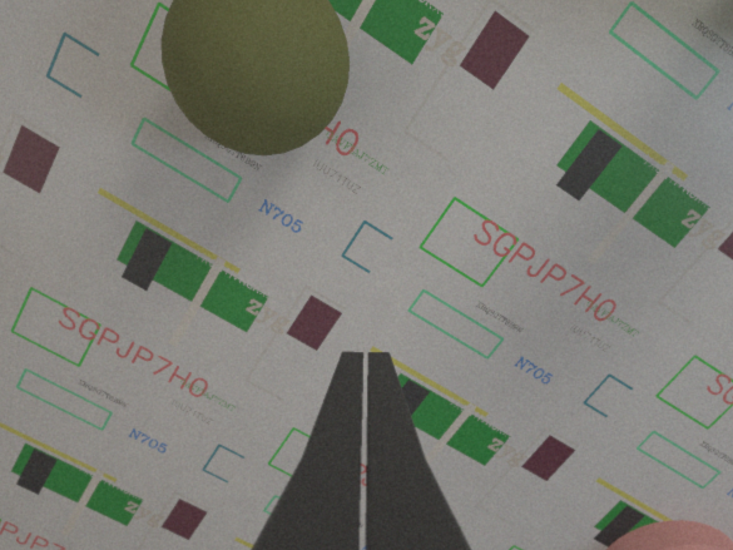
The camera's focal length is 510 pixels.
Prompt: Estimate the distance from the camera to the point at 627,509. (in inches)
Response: Estimated at 11.5 inches.

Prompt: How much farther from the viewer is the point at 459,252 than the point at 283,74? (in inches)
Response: The point at 459,252 sits 3.3 inches further back.

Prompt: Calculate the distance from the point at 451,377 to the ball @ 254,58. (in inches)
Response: It's about 7.1 inches.

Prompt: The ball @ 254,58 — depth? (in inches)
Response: About 6.2 inches from the camera.

